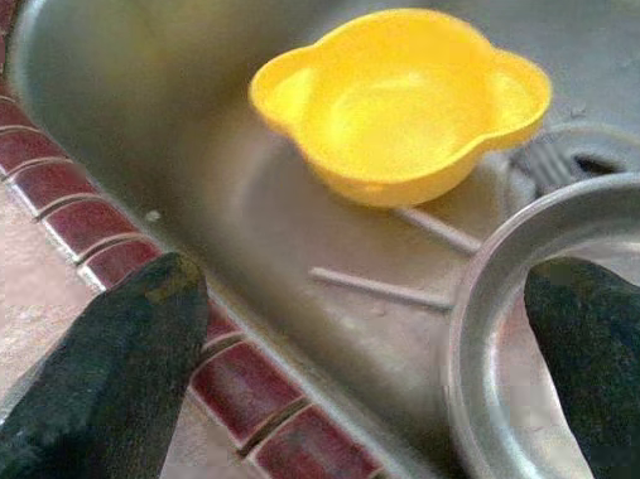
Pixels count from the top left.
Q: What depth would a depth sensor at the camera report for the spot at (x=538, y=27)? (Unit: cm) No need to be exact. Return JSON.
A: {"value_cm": 31}
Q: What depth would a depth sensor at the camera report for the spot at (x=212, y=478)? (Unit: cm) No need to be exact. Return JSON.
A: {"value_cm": 9}
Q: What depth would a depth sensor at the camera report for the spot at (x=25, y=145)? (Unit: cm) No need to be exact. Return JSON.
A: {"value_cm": 14}
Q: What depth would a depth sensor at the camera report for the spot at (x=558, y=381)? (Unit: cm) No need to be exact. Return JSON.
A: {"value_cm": 9}
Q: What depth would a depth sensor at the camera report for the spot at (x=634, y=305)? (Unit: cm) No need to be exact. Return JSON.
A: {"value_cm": 7}
